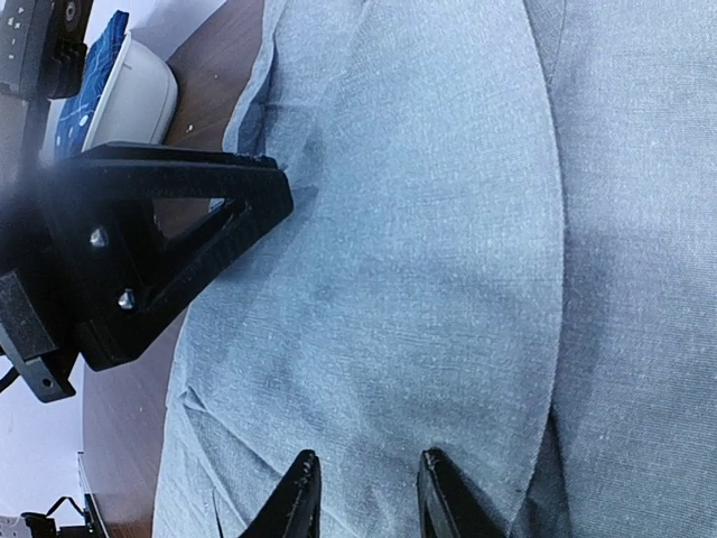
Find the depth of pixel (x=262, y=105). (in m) Looks like 0.173 m.
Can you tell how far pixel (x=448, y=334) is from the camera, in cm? It's 9.6 cm away.
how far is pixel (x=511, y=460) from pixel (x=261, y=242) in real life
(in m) About 0.120 m.
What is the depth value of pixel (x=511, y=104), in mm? It's roughly 94 mm from the lens.
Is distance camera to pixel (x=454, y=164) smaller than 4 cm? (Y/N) N
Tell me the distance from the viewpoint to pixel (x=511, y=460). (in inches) It's roughly 3.1 in from the lens.
